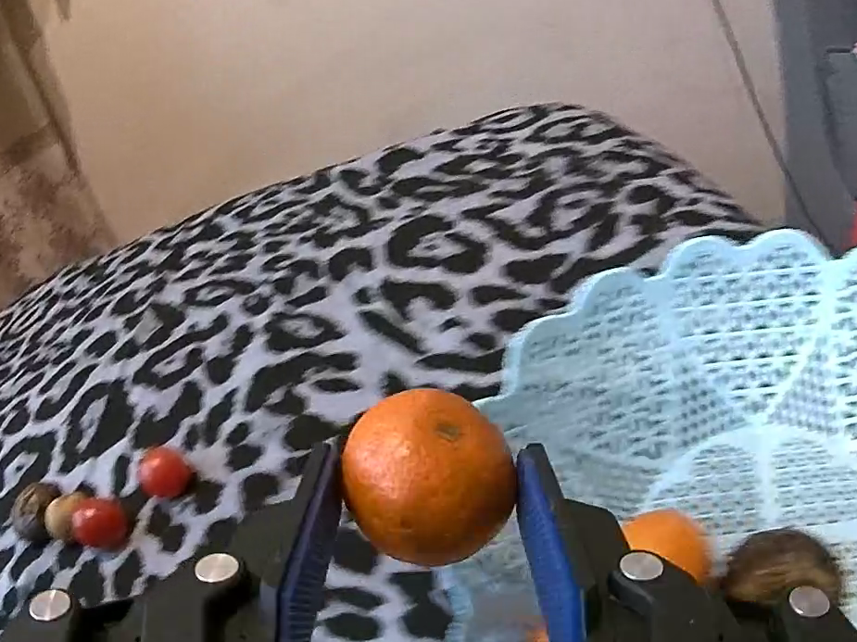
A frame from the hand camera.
Moving the leopard-print cloth seen at x=236, y=335 over to the dark brown fruit seen at x=766, y=566 requires a horizontal shift in the frame to the right.
Which way the orange seen at x=427, y=470 moves to reach the dark brown fruit seen at x=766, y=566, left or right in the image: right.
Along the image's vertical axis, the dark brown fruit seen at x=766, y=566 is displaced from the leopard-print cloth seen at x=236, y=335 in this direction: down.
The depth of the orange seen at x=427, y=470 relative to the leopard-print cloth seen at x=236, y=335, from the camera's perspective: closer.
